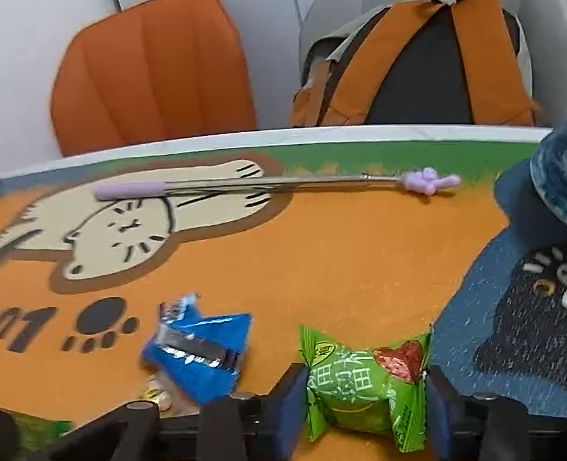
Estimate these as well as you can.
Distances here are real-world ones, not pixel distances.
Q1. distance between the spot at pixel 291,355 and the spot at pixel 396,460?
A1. Approximately 2.8 in

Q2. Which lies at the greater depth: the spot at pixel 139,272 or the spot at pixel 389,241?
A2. The spot at pixel 139,272

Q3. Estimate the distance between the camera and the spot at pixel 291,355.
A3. Approximately 7.9 in

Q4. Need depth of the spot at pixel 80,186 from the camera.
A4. Approximately 18.4 in

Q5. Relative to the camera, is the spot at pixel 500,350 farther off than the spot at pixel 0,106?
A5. Nope

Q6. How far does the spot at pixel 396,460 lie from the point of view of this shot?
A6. Approximately 5.7 in

